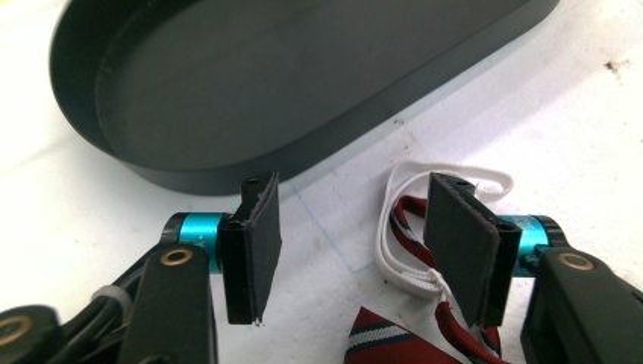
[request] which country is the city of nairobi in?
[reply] kenya
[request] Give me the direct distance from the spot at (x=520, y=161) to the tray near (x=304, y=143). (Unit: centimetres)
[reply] 10.2 cm
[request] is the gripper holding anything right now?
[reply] no, nothing between the fingers
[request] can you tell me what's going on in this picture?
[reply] an open robot gripper with black finger pads is over a white surface, with a dark rounded tray behind it and a striped red tie with a white band near the right finger.
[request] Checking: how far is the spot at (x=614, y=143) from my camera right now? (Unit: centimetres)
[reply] 15.4 cm
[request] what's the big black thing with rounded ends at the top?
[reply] a tray or shallow container
